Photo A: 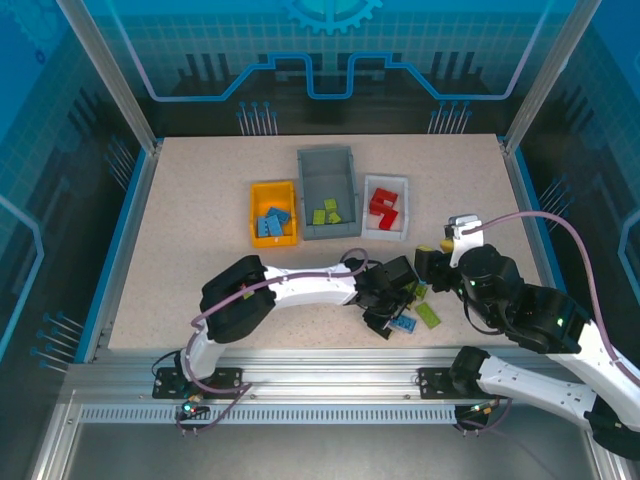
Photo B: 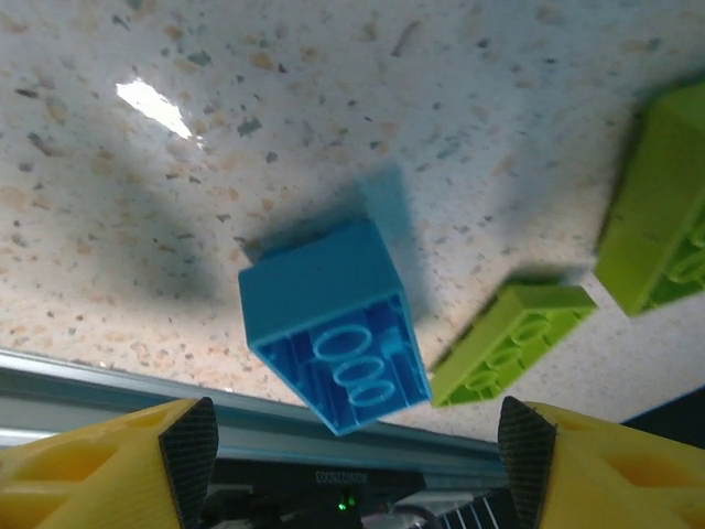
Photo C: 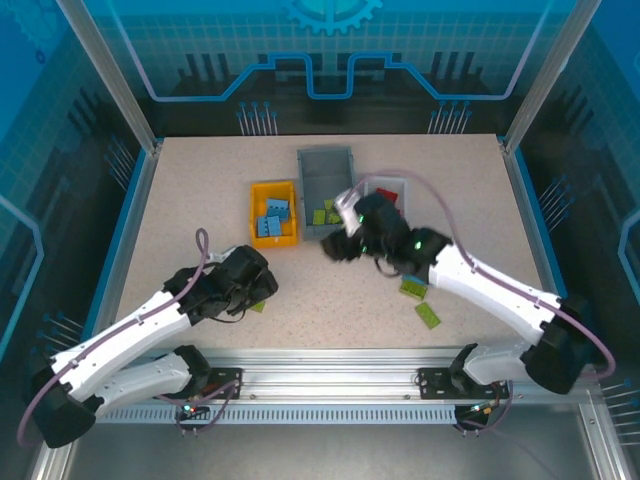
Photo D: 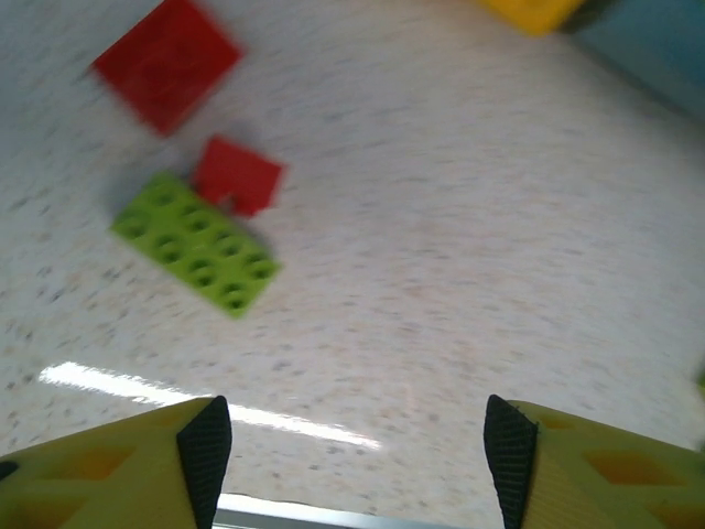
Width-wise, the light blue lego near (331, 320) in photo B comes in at 30mm.
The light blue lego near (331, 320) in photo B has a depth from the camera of 89mm.
